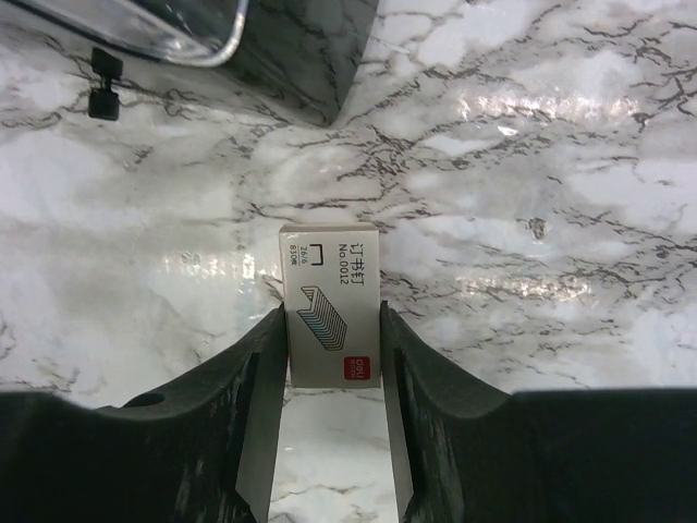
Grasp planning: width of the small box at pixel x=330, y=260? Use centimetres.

3.0 centimetres

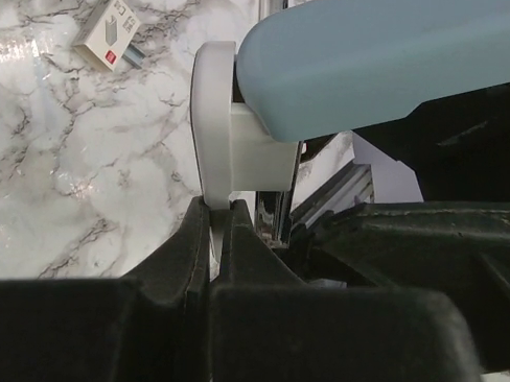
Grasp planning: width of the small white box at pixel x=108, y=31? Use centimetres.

3.4 centimetres

